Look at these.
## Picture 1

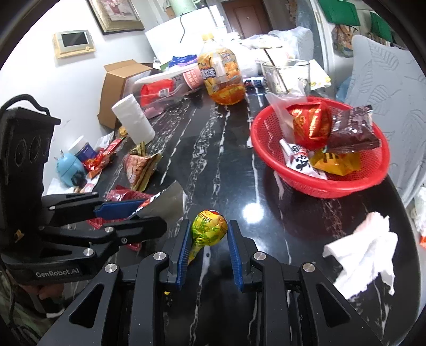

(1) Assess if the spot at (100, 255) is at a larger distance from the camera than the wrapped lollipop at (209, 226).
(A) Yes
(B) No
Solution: B
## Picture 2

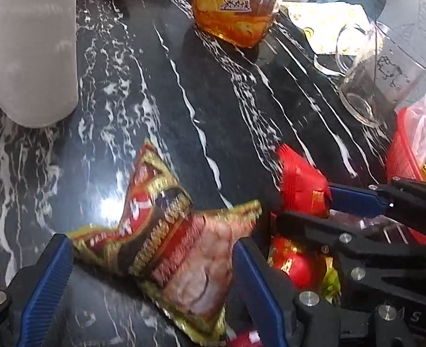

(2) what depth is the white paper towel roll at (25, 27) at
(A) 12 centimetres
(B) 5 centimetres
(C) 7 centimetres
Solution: A
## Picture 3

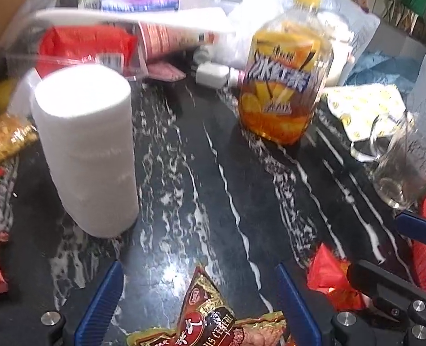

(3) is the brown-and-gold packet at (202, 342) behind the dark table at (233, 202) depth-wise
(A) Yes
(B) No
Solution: B
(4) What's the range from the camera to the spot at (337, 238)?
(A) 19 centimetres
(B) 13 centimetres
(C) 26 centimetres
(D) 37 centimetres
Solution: C
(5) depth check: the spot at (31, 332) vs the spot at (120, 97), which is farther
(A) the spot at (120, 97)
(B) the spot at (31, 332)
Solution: A
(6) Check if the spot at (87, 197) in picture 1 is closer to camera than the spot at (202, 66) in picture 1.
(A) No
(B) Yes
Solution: B
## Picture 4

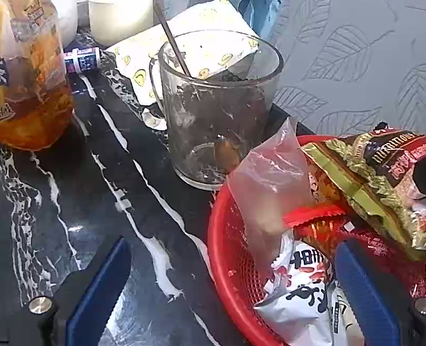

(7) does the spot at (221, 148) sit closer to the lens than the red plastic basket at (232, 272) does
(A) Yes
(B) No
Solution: B
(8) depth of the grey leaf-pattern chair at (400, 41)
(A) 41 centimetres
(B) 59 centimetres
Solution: A
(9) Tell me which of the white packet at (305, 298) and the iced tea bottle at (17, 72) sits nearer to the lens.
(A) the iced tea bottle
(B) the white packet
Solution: B
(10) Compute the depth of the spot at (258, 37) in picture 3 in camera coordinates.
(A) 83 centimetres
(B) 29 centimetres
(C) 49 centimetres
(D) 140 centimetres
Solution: B
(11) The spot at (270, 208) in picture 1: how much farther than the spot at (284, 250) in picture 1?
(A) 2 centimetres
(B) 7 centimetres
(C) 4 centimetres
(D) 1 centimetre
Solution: C
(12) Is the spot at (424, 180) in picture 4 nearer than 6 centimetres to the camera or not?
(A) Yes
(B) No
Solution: B
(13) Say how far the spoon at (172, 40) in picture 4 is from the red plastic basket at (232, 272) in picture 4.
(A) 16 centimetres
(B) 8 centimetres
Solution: A
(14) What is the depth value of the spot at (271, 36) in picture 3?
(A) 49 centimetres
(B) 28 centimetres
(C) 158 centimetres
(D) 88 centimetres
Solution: B
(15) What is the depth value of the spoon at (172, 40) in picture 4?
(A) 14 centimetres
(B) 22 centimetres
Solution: B
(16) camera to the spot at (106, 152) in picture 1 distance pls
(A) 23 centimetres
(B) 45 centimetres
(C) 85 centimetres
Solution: B
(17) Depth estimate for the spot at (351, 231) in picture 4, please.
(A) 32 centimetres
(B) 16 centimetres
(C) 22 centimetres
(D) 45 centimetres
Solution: B
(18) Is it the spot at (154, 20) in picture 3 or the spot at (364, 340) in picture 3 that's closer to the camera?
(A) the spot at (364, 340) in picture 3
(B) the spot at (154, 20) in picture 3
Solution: A
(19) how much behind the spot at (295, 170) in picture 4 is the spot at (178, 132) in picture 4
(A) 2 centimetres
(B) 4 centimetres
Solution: B
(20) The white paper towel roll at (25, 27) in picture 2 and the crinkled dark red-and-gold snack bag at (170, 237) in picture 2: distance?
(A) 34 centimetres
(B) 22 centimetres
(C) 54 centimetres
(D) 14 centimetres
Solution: D
